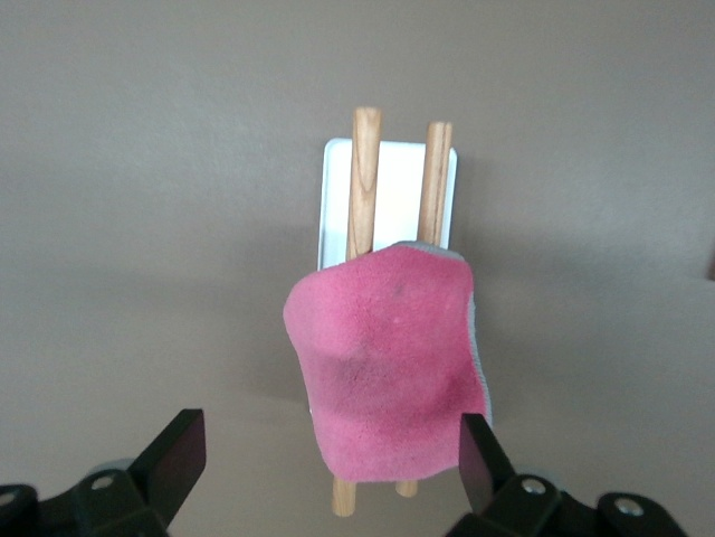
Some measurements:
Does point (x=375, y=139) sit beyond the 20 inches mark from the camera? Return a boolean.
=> False
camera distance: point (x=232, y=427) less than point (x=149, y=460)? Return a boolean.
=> False
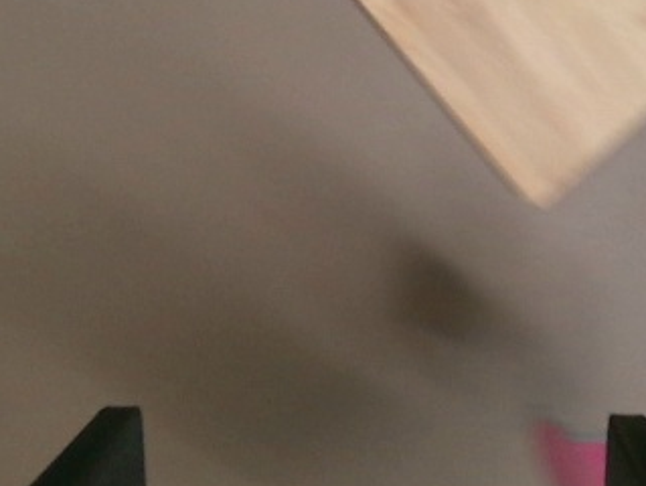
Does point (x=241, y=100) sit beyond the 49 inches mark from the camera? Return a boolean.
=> False
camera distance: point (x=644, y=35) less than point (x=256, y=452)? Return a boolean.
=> True
